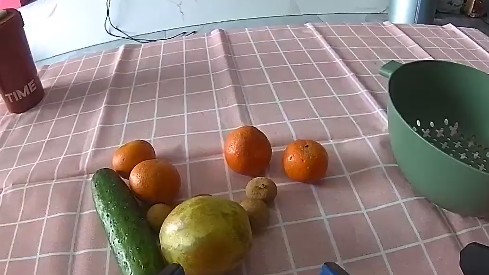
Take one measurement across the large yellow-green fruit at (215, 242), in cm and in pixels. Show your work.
Actual size: about 6.0 cm
Edges: (174, 209), (239, 262)
Size in pixels = sqrt((239 - 174)^2 + (262 - 209)^2) = 84 px
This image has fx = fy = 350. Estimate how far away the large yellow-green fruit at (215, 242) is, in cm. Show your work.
Depth = focal length * actual size / size in pixels = 350 * 6.0 / 84 = 25.0 cm
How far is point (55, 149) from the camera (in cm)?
39.3
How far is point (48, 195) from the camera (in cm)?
33.7
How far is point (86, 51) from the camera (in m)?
1.55
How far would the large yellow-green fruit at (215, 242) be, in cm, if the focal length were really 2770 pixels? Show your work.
Depth = focal length * actual size / size in pixels = 2770 * 6.0 / 84 = 197.9 cm
